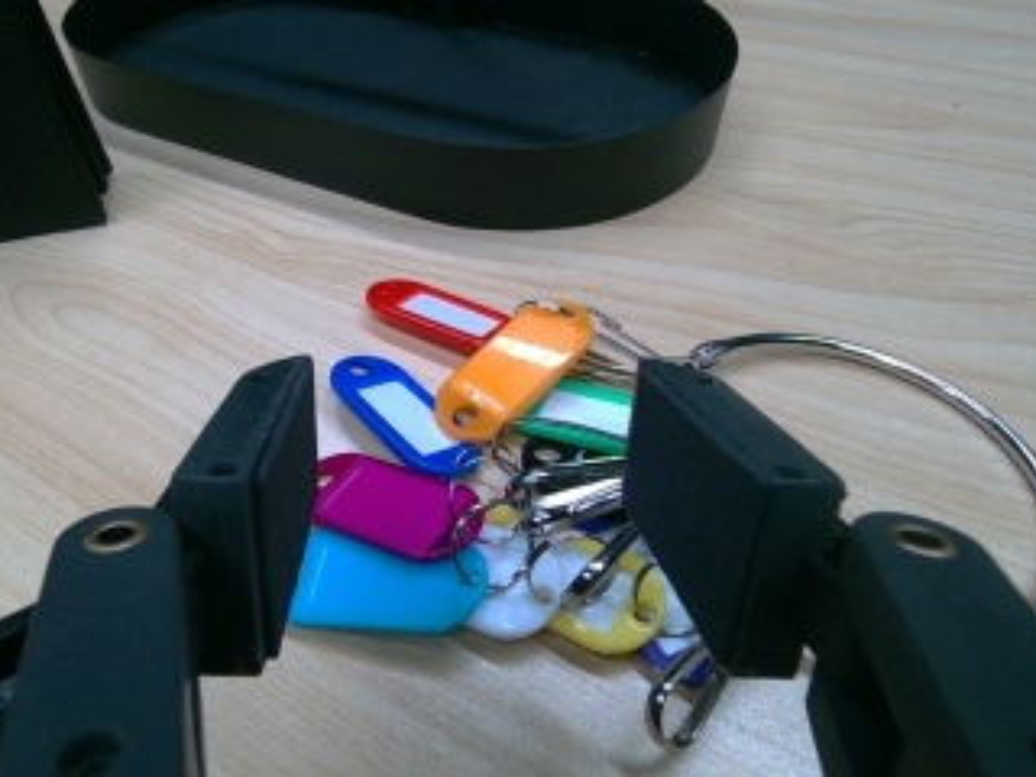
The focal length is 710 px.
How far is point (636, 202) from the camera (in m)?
0.230
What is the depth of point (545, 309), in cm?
18.0
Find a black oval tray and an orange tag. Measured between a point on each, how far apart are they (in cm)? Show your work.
Black oval tray: at (519, 114), depth: about 28.1 cm
Orange tag: at (539, 344), depth: about 17.4 cm
Offset across the image: about 9.9 cm
Depth offset = 28.1 - 17.4 = 10.7 cm
Distance = sqrt(offset across the image^2 + depth offset^2) = sqrt(9.9^2 + 10.7^2) = 14.6 cm
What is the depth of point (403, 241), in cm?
23.0
